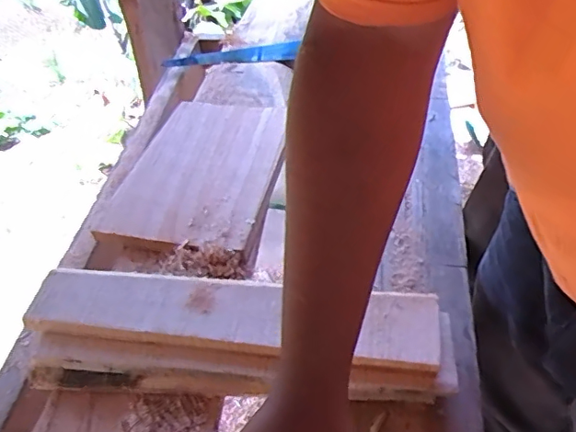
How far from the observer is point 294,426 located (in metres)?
0.314

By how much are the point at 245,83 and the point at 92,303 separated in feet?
1.894

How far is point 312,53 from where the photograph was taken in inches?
12.71

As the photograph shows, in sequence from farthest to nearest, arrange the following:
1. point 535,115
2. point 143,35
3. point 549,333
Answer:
point 143,35
point 549,333
point 535,115

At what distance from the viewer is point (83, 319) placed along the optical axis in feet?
1.737

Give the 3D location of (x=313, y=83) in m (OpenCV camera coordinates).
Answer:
(0.015, -0.080, 0.320)

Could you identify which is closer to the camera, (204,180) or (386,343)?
(386,343)

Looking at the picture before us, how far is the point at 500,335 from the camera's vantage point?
59.7cm

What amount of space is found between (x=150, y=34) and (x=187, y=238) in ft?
2.619

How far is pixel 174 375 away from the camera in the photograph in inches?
20.06

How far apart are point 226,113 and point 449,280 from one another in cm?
46.0

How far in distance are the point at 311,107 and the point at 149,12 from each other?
3.288 ft

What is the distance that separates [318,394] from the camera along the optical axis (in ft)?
1.046

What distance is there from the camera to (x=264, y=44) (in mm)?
1120

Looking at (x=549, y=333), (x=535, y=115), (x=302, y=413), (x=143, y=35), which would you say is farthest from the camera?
(x=143, y=35)

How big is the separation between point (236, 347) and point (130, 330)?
0.351 feet

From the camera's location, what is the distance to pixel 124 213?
69.0 centimetres

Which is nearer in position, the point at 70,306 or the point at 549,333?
the point at 549,333

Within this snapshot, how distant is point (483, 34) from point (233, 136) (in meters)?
0.602

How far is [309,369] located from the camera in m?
0.319

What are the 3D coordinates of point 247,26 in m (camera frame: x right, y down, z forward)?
(-0.091, -0.424, 1.183)

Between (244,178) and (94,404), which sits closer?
(94,404)

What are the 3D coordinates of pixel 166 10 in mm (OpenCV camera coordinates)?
(-278, -469, 1208)
